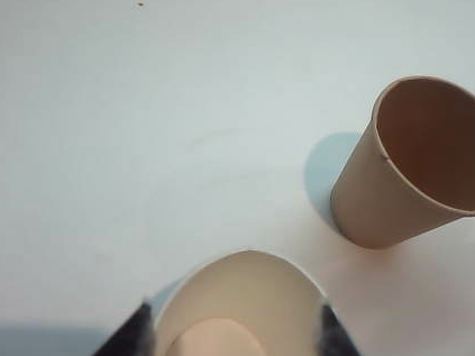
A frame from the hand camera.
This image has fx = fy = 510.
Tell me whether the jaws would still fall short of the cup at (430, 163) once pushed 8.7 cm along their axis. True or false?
true
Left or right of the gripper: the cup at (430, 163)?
right
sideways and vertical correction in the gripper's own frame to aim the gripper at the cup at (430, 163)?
right by 9.4 cm; down by 8.9 cm
